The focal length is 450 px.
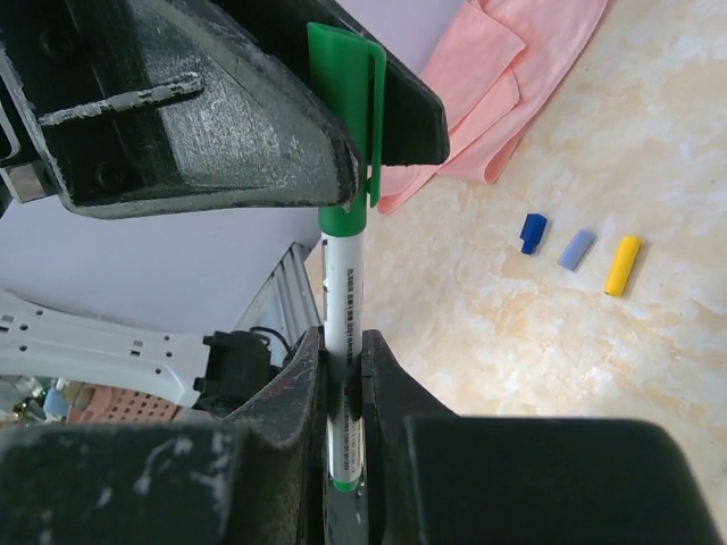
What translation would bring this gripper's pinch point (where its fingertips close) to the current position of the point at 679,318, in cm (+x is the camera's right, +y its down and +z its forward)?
(19.6, 0.6, 11.8)

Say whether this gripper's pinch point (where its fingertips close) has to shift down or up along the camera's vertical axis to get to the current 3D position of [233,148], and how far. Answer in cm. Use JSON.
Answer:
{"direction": "up", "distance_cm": 4.5}

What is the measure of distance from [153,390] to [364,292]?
254 mm

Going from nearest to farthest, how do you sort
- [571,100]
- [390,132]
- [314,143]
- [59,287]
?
[314,143] → [390,132] → [571,100] → [59,287]

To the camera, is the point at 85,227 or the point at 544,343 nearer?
the point at 544,343

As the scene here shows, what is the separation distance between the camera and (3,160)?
0.110 meters

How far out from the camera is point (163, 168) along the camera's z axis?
10.5 centimetres

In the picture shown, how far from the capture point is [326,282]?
0.109 meters

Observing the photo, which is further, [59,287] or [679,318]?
[59,287]

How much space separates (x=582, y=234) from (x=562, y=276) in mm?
34

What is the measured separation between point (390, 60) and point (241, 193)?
1.53 inches

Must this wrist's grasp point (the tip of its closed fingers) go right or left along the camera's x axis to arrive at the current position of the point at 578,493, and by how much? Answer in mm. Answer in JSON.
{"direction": "right", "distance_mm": 19}

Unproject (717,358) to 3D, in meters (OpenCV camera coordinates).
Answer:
(0.198, 0.046, 0.246)

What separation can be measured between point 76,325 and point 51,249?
340 millimetres

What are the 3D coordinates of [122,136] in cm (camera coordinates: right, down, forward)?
(-6.0, -3.5, 10.9)

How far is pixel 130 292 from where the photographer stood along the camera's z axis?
744 mm

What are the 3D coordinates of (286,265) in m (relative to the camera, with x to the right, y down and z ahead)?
(-0.131, -0.019, 0.762)

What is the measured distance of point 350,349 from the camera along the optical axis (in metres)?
0.116

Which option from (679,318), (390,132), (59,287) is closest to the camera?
(390,132)

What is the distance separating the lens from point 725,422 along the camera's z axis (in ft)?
0.765

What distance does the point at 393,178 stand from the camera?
573 mm

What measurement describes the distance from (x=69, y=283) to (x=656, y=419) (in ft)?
2.577

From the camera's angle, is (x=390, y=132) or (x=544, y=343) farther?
(x=544, y=343)

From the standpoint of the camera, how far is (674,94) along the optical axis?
1.051 ft

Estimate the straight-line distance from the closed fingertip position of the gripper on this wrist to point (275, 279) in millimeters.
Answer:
642

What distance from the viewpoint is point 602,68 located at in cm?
38.0
